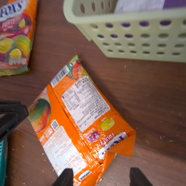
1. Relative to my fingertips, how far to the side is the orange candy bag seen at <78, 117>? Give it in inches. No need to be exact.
left by 1
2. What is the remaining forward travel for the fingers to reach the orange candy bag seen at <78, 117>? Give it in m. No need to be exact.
0.09
